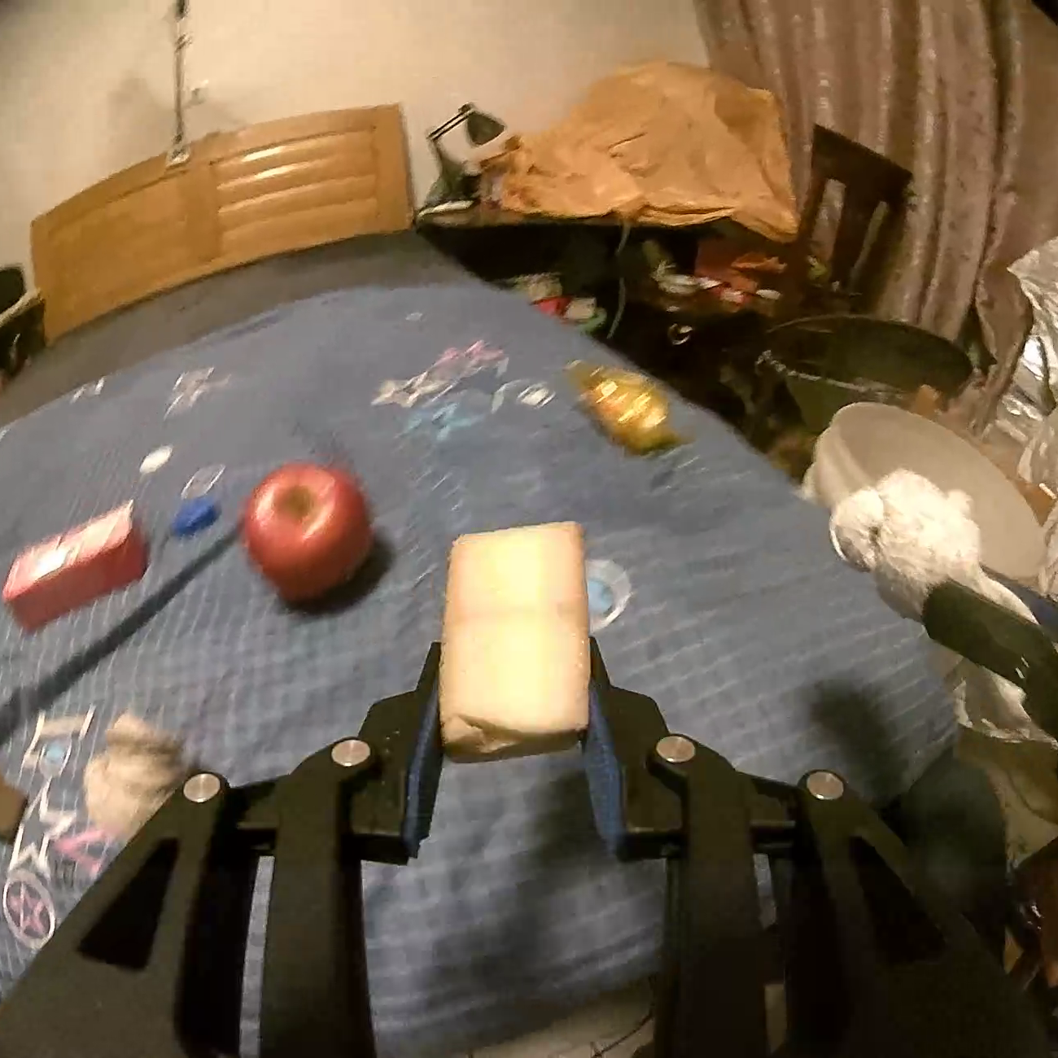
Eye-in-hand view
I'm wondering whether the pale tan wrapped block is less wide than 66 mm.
yes
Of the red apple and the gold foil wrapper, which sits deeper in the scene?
gold foil wrapper
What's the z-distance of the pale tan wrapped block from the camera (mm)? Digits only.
106
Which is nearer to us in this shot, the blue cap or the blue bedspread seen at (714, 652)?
blue bedspread
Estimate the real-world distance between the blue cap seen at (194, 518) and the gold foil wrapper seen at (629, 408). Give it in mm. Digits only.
343
